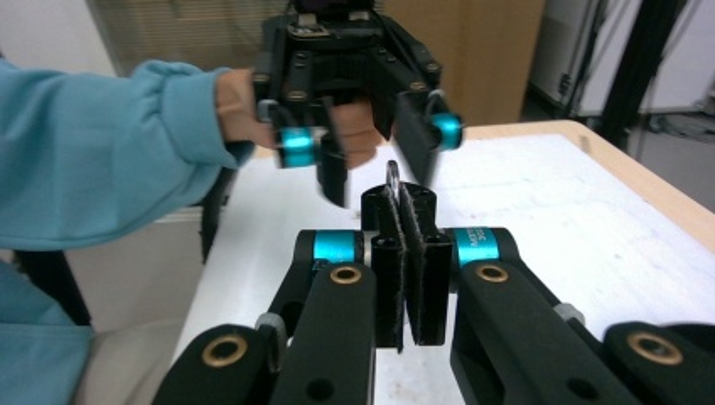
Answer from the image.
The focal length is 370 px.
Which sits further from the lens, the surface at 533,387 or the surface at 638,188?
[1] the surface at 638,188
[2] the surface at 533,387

1

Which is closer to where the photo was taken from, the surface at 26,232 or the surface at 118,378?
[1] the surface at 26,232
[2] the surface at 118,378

1

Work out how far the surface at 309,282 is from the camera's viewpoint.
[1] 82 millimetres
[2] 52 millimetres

1

